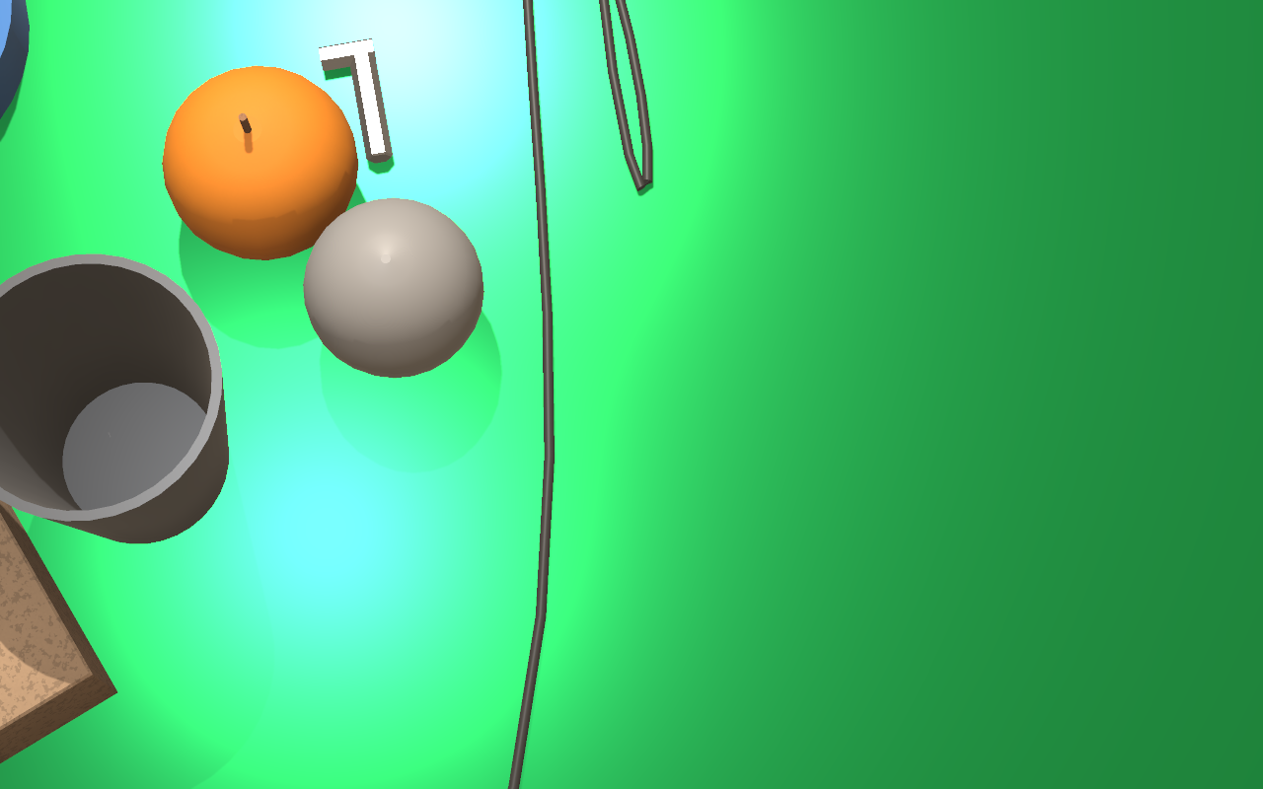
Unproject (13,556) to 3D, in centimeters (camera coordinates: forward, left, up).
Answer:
(69.1, 18.6, -4.9)

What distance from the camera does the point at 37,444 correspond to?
714 mm

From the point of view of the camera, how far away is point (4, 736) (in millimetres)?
686

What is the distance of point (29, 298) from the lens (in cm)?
67.2

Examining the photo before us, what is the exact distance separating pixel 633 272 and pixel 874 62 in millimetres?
111

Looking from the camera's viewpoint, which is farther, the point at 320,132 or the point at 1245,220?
the point at 1245,220

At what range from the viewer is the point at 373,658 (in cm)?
72.3

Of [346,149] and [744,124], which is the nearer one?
[346,149]

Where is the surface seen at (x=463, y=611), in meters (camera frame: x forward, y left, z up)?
(0.727, 0.053, -0.069)

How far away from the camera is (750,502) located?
73.7cm

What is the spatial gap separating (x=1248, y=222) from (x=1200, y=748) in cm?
17.7

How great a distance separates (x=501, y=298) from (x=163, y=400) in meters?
0.114

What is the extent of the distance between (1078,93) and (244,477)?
1.007 feet

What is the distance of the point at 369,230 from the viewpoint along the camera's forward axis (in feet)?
2.308

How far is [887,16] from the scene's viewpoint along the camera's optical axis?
2.571ft

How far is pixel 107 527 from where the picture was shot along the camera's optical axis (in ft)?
2.189
